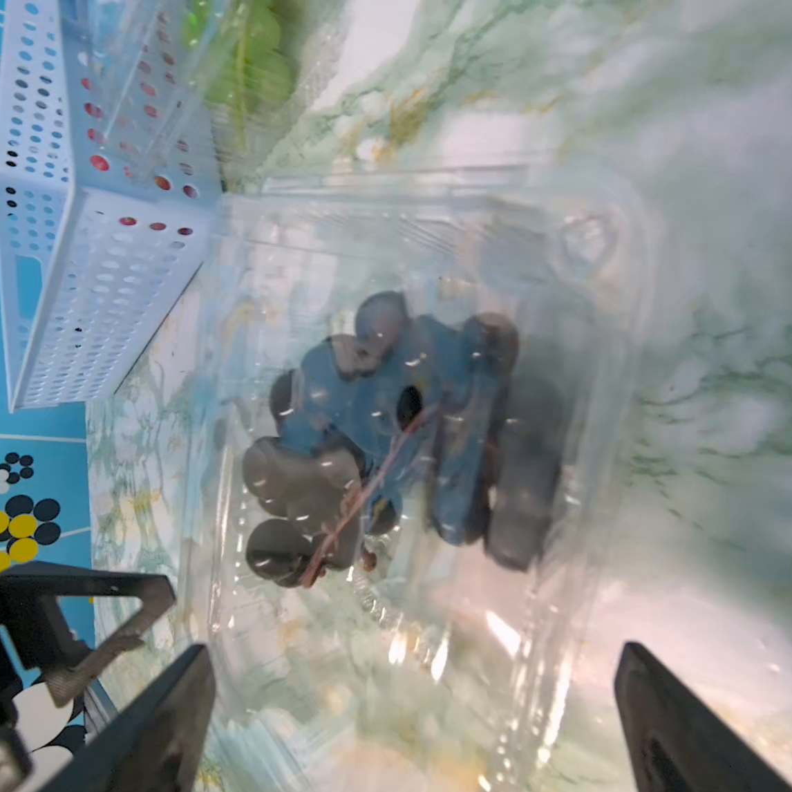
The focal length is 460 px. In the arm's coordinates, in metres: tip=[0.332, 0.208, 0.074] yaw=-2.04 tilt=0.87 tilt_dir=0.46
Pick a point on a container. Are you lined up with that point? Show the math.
Container: at (466, 286)
Spot straight below the gripper: (545, 588)
Error right in the picture ≈ -0.028 m
Error up in the picture ≈ 0.089 m
Picture right, in the arm's axes = (cos(yaw), sin(yaw)) = (cos(-2.04), sin(-2.04)) = (-0.452, -0.892)
Picture up, in the arm's axes = (-sin(yaw), cos(yaw)) = (0.892, -0.452)
Move = error right × picture right + error up × picture up = -0.028 × (-0.452, -0.892) + 0.089 × (0.892, -0.452) = (0.092, -0.015) m
Target = tip + move = (0.332, 0.208) + (0.092, -0.015) = (0.424, 0.193) m
Distance to move = √(0.092² + (-0.015)²) = 0.093 m
Lined up (within 0.02 m)? 0.093 ≥ 0.02, so no
